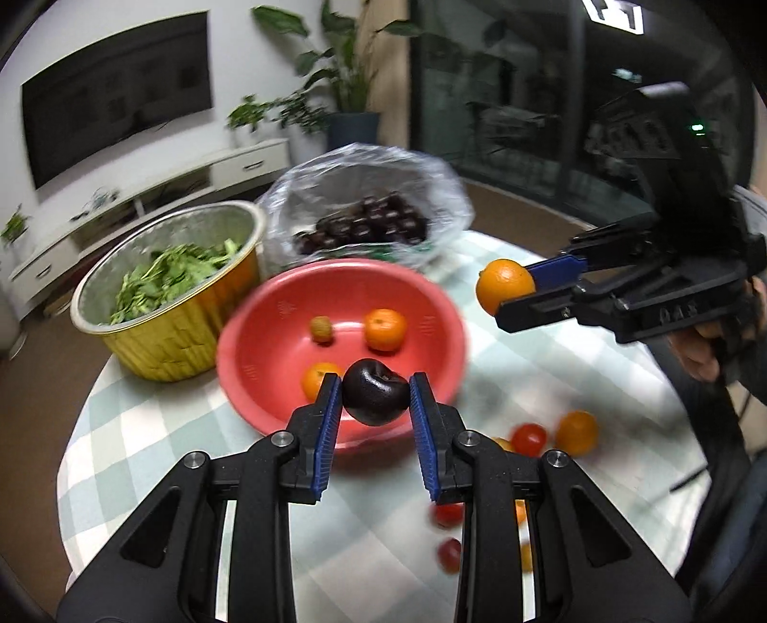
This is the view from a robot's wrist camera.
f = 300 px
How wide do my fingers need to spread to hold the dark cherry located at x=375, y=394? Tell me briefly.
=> Around 0.029m, I'd say.
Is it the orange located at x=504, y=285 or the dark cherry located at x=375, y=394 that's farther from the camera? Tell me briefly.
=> It would be the orange.
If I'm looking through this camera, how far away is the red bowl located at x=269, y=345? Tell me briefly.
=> It's about 0.264m away.
